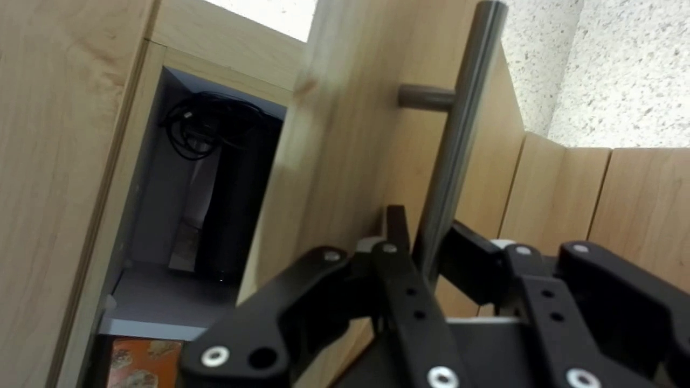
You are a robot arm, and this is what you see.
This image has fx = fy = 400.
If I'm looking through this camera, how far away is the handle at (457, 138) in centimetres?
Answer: I'd estimate 13.8 cm.
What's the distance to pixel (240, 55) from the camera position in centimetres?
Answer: About 36.4 cm from the camera.
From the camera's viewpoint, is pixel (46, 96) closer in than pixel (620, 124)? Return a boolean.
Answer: true
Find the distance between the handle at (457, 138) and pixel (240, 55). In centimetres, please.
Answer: That's roughly 28.7 cm.
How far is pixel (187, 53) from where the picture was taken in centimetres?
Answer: Roughly 35.3 cm from the viewpoint.
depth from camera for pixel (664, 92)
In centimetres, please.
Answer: Roughly 73.6 cm from the viewpoint.
